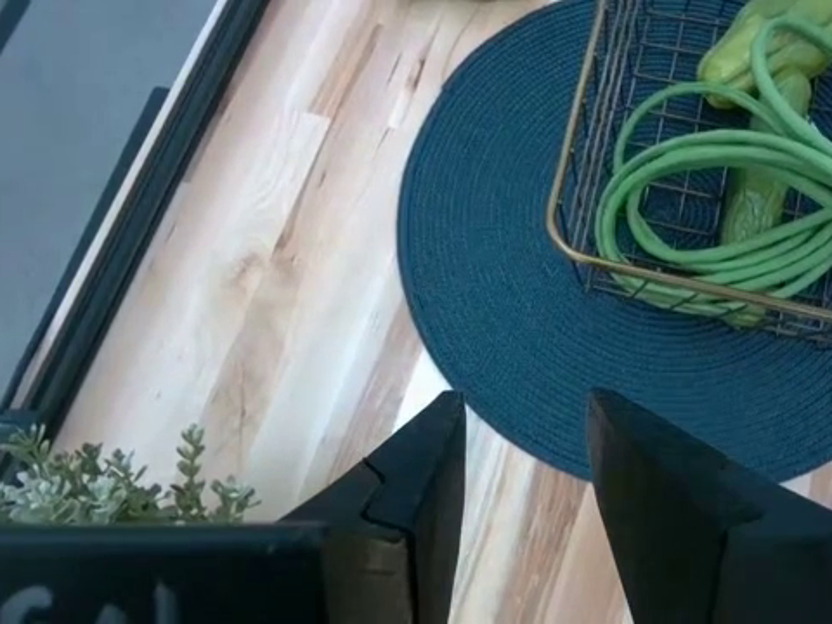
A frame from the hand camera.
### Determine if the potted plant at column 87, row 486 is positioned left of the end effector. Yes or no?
Yes

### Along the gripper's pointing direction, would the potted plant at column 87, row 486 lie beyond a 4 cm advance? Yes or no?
Yes

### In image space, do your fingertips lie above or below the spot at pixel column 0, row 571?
Above

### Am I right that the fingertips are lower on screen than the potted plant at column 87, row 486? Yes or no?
No

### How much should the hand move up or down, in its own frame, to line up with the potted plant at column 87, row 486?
8.1 cm down

